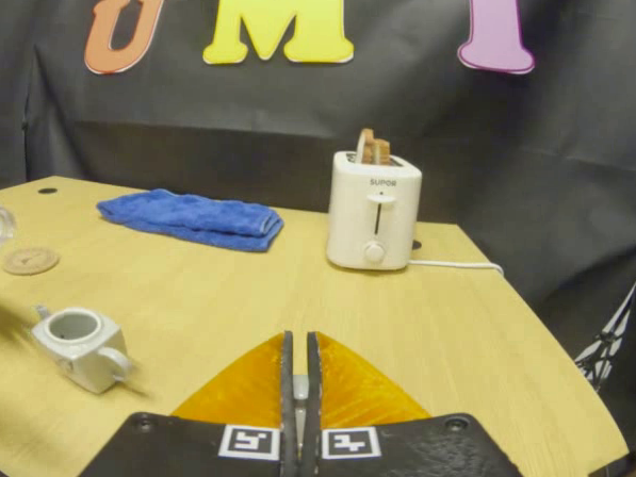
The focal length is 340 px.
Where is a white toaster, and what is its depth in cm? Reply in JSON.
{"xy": [375, 191], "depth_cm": 45.9}
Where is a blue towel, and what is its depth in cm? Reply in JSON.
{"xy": [233, 225], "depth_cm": 58.0}
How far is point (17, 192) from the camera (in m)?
0.677
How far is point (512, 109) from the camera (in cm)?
57.3
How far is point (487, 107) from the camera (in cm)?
59.1
